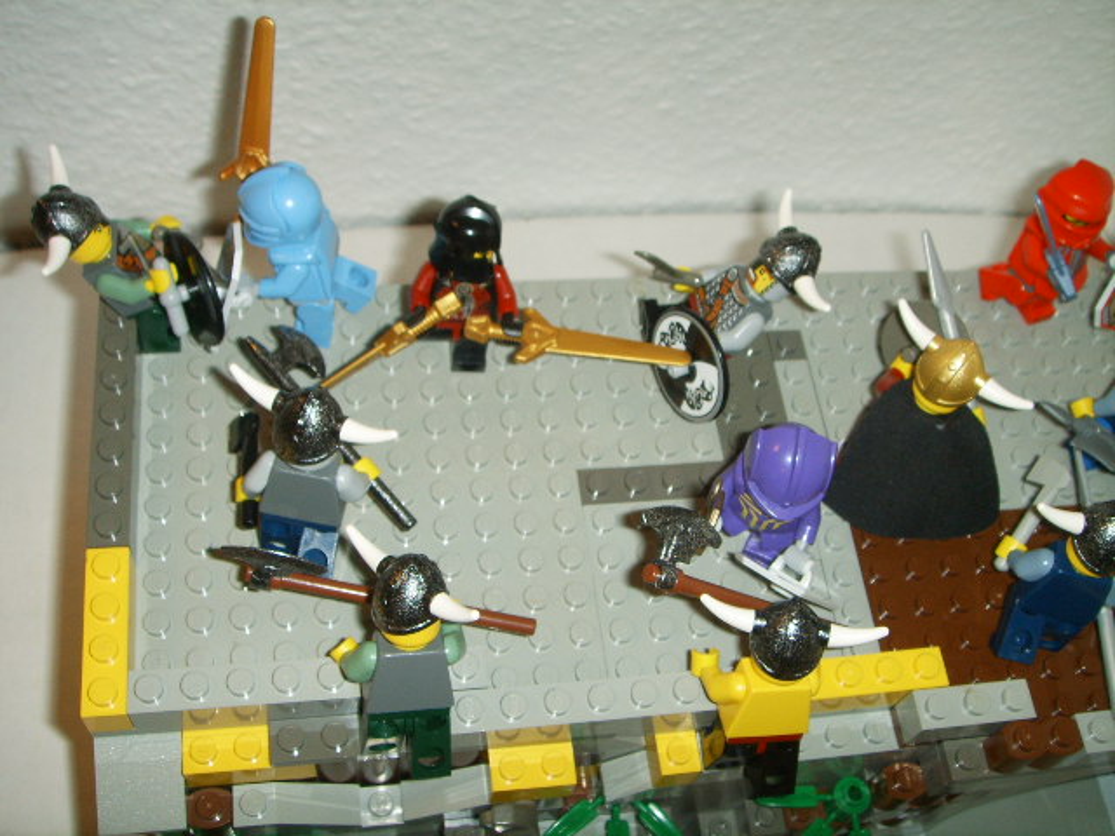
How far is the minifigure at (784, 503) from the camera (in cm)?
24.1
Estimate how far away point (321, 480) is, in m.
0.222
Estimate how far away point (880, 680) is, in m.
0.238
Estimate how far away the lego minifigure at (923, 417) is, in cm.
25.3
